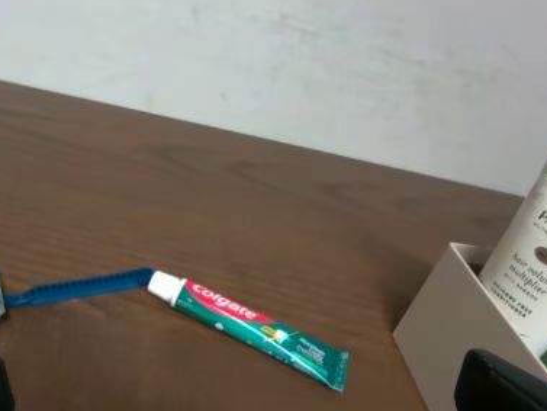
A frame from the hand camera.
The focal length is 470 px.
1. Please report the distance between the lens and the spot at (84, 143). (Unit: centimeters) Round it.
49
2. Compute the depth of the spot at (248, 185) in camera coordinates. (Unit: centimeters) Round it.
51
3. Can you tell me which is farther away, the spot at (309, 44) or the spot at (25, 122)?
spot at (309, 44)
4. please estimate depth for the spot at (414, 164)
(Unit: centimeters) Round it.
67
5. How do the spot at (494, 31) and the spot at (272, 353) compare, which is closer to the camera?
spot at (272, 353)
